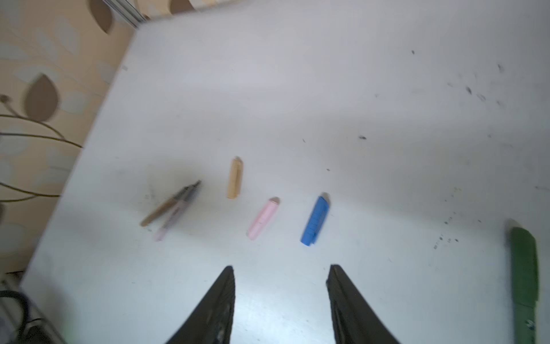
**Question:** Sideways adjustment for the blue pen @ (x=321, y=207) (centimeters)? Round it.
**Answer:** right by 5

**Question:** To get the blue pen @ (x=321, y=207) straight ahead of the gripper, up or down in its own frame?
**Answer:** down

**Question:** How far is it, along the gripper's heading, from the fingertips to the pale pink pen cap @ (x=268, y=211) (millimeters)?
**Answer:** 146

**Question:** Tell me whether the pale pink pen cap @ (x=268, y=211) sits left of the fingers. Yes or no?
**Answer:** Yes.

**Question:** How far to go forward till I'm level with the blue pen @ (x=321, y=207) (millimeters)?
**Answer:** 129

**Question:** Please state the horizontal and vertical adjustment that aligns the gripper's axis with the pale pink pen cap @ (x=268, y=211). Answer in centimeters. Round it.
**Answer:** left by 2, down by 8

